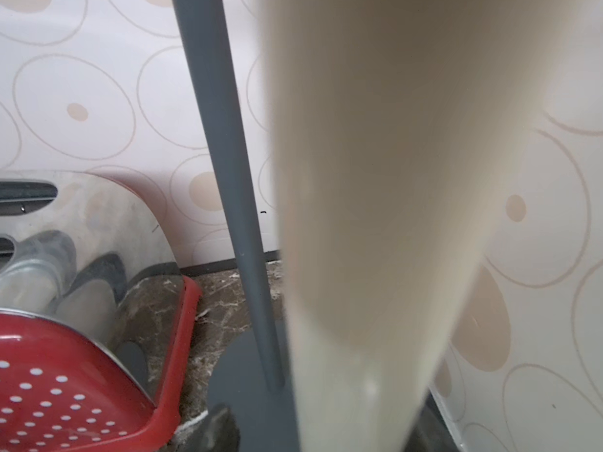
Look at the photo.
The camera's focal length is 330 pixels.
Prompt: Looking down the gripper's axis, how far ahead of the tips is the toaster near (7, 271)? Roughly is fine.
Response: Something like 0.11 metres.

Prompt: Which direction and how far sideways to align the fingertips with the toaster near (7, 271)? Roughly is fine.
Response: My estimate is 0.19 metres left.

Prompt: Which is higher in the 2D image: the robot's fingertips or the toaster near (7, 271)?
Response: In the 2D image, the toaster near (7, 271) appears higher than the robot's fingertips.

